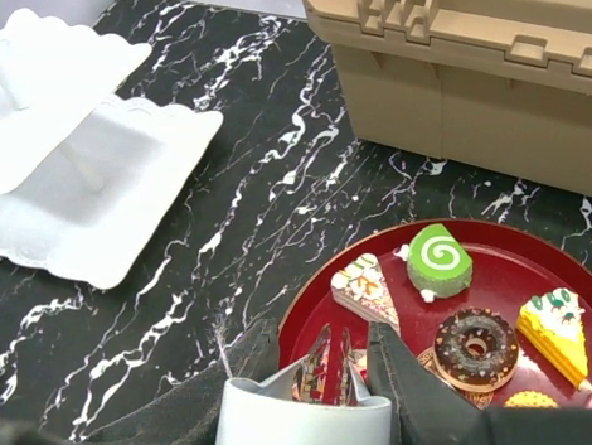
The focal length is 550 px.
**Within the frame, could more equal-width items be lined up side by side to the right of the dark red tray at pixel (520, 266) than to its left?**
no

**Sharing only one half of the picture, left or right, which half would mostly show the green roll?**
right

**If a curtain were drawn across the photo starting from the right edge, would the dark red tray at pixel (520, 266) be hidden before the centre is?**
yes

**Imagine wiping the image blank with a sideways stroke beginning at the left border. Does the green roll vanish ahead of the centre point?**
no

